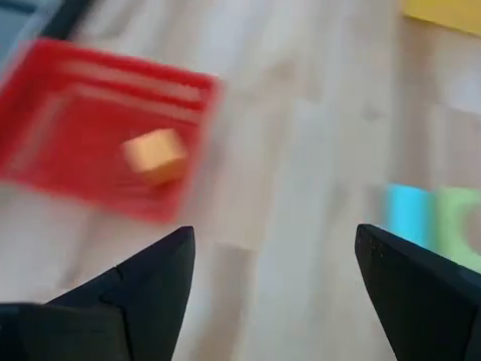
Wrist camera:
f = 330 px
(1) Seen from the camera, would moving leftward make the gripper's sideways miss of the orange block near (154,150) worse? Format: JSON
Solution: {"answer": "no"}
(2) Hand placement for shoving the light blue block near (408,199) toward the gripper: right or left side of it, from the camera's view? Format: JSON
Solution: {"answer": "right"}
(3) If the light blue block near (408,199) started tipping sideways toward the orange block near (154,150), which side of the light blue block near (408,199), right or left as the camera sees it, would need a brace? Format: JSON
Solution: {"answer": "left"}
